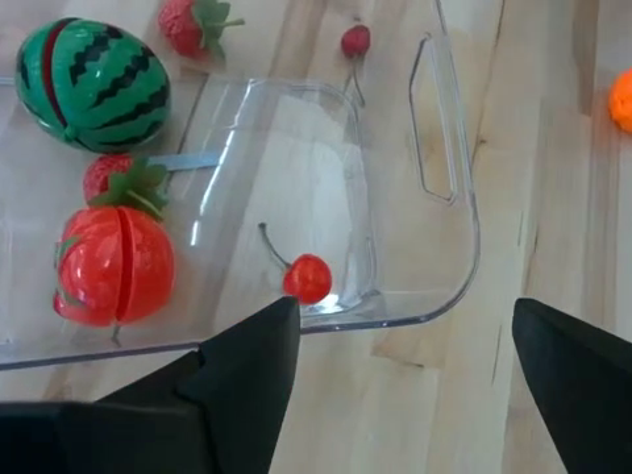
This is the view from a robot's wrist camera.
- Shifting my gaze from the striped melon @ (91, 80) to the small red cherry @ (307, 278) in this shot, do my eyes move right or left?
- right
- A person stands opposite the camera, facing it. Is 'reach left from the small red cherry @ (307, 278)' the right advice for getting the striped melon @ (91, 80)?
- no
